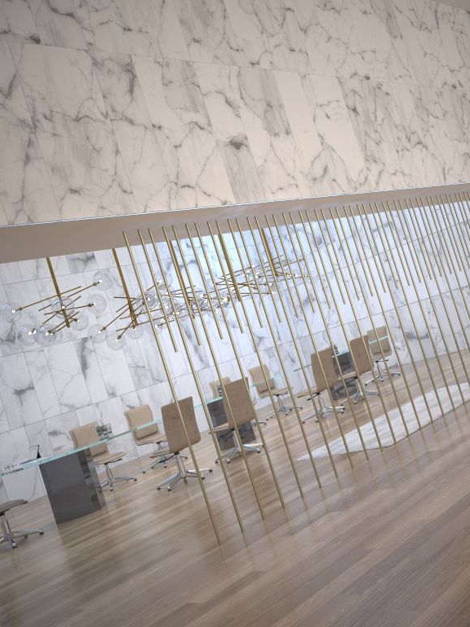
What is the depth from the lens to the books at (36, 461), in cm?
845.8
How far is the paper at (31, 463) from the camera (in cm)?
853.9
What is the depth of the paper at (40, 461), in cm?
839.2
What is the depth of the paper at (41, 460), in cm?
839.2
